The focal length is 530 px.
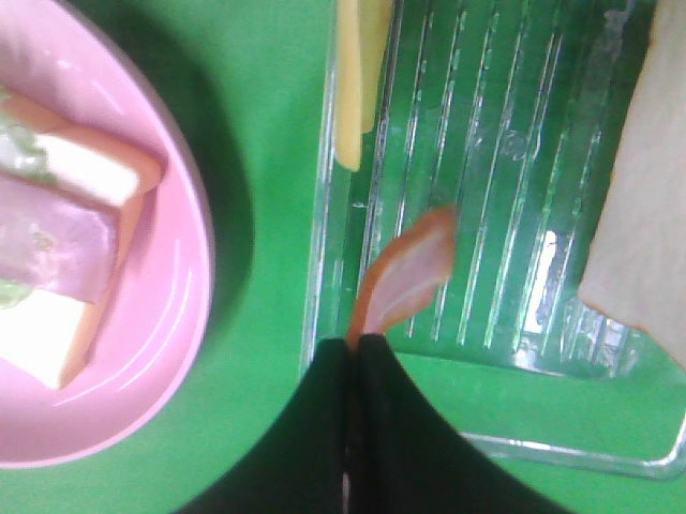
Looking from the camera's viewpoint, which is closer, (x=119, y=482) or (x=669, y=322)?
(x=669, y=322)

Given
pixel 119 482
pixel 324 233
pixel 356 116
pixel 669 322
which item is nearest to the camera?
pixel 356 116

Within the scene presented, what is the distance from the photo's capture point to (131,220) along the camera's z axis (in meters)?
0.21

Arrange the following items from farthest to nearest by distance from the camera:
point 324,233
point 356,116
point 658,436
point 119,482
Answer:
point 119,482 > point 658,436 > point 324,233 > point 356,116

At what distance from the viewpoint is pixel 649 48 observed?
176mm

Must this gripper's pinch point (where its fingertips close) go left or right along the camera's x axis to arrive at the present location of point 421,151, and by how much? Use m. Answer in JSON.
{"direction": "right", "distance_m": 0.030}

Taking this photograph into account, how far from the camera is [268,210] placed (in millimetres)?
218

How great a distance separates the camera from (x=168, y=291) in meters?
0.23

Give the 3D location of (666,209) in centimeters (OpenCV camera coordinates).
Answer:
(9.7, -0.9, 16.3)

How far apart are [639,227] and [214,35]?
16.1cm

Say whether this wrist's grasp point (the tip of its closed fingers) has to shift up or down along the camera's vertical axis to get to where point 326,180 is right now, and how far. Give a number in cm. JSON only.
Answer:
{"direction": "up", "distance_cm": 5.4}

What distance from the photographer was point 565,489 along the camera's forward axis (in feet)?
0.82

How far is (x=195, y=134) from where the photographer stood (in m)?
0.21

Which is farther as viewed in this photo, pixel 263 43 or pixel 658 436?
pixel 658 436

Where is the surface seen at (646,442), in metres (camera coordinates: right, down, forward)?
(0.134, 0.091, 0.239)

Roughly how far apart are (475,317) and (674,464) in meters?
0.12

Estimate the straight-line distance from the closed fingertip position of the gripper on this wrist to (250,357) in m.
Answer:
0.13

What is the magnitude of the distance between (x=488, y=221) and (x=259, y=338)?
11.1 cm

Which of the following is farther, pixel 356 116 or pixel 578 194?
pixel 578 194

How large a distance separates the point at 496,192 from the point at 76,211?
0.505 ft

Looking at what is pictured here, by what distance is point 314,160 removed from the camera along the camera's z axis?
0.21 metres

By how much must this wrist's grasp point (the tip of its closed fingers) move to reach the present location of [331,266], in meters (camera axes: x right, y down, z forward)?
(-0.005, -0.020, 0.102)

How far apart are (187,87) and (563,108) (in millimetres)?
139

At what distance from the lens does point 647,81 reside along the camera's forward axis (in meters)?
0.17

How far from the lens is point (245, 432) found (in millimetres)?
256

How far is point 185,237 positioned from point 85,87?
67 mm

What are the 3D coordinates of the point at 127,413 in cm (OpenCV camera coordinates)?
(-9.2, 7.5, 23.0)
